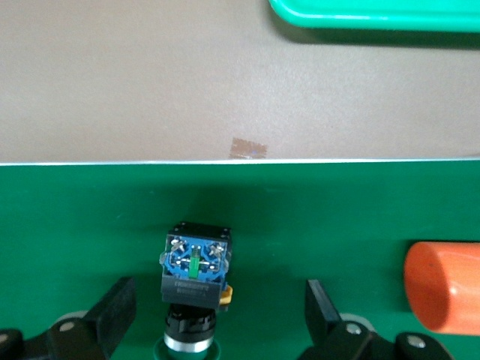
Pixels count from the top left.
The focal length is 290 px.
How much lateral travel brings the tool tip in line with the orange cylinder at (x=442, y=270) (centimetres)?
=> Should be 11.5 centimetres to the right.
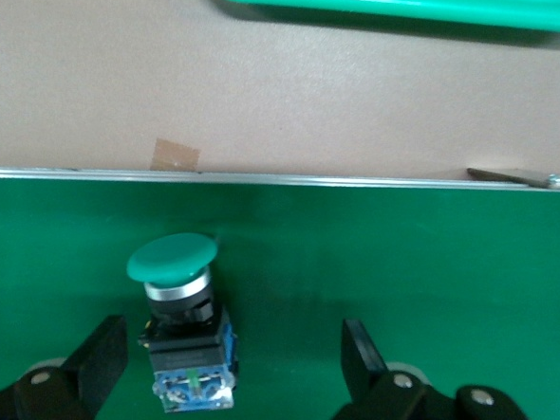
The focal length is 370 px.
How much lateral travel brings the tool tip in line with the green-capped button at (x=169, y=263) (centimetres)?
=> Should be 3.0 centimetres to the left.
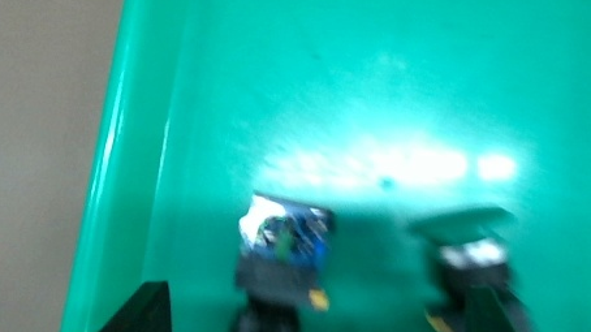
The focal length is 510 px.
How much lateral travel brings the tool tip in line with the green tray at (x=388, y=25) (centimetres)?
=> Should be 2.8 centimetres to the right.
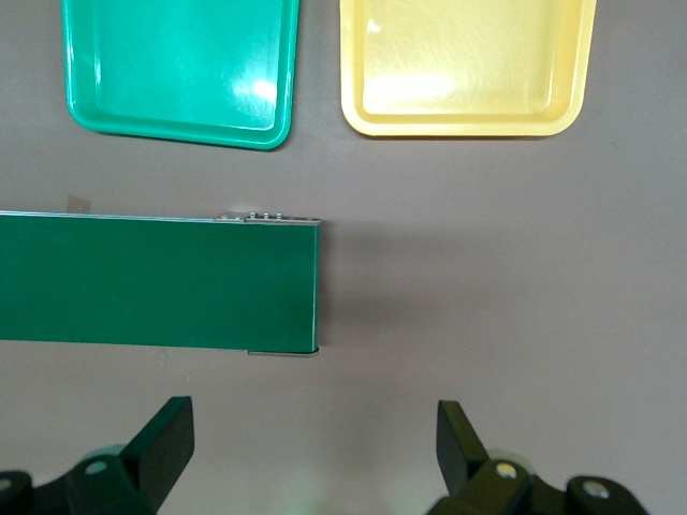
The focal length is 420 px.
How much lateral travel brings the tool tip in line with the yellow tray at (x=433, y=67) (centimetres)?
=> Should be 11.3 centimetres to the right.
